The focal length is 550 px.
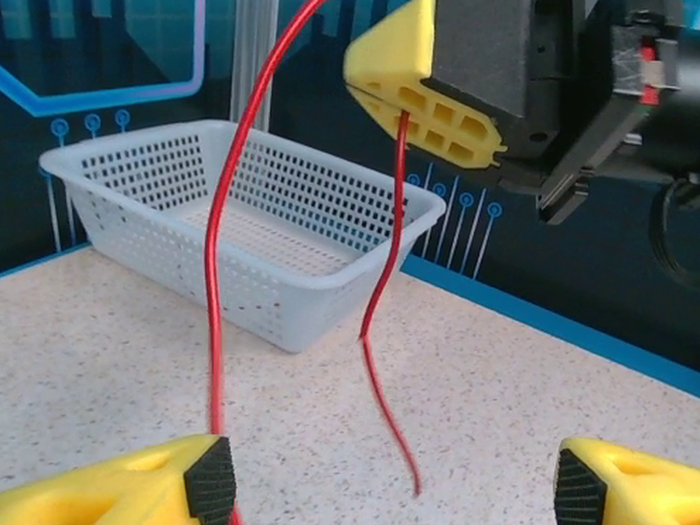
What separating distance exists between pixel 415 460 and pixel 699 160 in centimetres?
30.5

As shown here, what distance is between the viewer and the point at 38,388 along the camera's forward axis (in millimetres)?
428

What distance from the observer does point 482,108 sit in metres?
0.17

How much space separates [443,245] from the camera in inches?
27.64

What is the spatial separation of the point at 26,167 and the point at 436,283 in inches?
17.86

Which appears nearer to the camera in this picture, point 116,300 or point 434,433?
point 434,433

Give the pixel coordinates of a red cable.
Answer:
(211, 307)

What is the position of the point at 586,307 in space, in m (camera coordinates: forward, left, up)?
(0.629, -0.277, -0.053)

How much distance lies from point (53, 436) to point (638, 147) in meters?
0.40

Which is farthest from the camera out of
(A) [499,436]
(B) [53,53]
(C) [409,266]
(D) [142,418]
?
(C) [409,266]

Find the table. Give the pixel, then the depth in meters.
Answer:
[72, 350], 0.469 meters

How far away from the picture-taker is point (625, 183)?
22.07 inches

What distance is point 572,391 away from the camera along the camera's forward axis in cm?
51.0

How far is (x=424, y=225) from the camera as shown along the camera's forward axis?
53.9cm

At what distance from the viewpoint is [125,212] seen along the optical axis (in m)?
0.51

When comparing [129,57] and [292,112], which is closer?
[129,57]

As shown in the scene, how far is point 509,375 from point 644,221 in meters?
0.23

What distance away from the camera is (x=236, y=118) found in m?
0.77

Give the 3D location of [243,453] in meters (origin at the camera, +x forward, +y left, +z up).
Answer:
(0.400, 0.076, -0.137)
